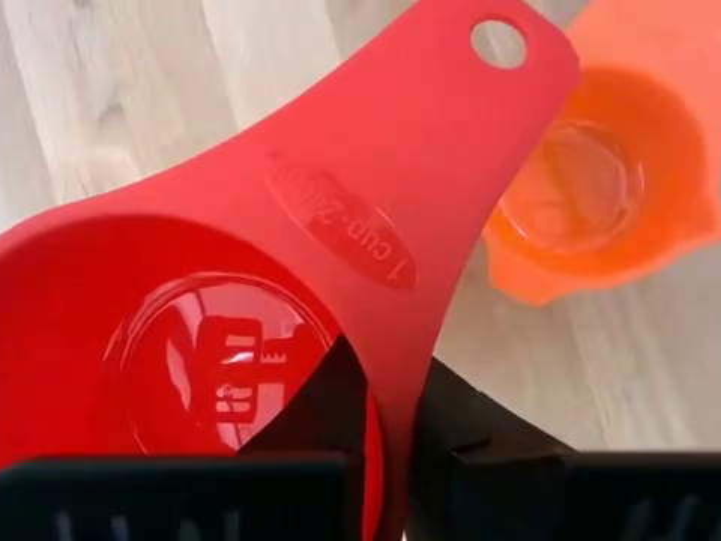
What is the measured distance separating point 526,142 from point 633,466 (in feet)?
0.194

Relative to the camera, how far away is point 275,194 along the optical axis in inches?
2.97

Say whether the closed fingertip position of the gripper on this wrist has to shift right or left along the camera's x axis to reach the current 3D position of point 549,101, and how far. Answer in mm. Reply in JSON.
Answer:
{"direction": "right", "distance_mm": 29}

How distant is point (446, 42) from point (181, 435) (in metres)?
0.106

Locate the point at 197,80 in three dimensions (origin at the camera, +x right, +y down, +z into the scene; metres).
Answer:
(-0.064, -0.074, 0.186)

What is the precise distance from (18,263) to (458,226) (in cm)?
7.5

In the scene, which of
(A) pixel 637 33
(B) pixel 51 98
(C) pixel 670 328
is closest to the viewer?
(A) pixel 637 33

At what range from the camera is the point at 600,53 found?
132 mm

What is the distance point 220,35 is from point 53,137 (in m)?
0.089

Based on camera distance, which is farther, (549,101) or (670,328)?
(670,328)

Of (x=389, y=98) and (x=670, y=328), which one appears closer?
(x=389, y=98)

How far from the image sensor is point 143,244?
0.306 feet

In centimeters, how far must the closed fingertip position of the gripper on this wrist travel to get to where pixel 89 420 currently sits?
6.9

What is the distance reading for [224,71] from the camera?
0.601 feet

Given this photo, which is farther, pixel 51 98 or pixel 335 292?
pixel 51 98

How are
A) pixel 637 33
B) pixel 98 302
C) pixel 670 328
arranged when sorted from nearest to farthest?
1. pixel 98 302
2. pixel 637 33
3. pixel 670 328

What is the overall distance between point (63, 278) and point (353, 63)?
0.068 m

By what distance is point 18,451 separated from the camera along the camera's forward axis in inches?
3.70

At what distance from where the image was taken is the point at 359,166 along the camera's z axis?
7.8 cm

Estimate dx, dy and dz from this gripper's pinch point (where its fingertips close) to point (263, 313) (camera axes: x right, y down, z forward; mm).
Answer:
(-27, -9, 10)

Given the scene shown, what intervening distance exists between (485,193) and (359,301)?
0.089ft

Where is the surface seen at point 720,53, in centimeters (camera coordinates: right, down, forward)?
(9.1, -5.5, 12.9)

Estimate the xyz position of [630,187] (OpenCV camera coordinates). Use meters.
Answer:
(0.080, -0.025, 0.149)

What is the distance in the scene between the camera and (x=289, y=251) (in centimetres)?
7.5

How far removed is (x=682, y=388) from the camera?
0.153 m

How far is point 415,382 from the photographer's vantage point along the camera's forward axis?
0.078 metres

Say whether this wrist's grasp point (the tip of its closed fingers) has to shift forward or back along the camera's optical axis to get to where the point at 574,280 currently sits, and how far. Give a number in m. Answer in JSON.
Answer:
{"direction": "forward", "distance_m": 0.020}
